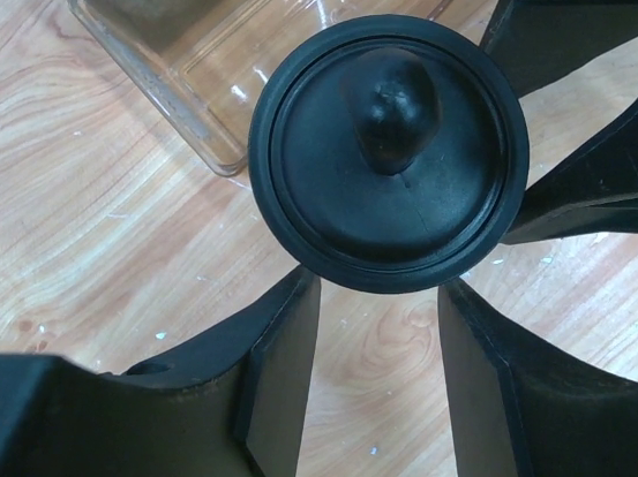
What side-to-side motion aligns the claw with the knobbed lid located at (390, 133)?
3 millimetres right
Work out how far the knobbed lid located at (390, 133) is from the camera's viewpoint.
71 millimetres
